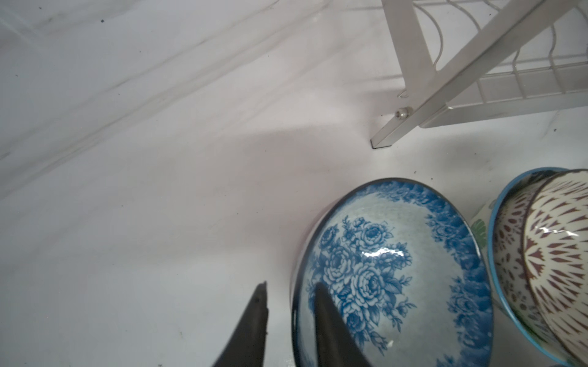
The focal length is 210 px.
- the blue-rimmed bowl at pixel (x=483, y=229) side-to-side offset from the fingertips (mm; use signs: + is right): 140
- remaining stroke from the jaw tips to the blue-rimmed bowl at pixel (x=483, y=229) (mm): 55
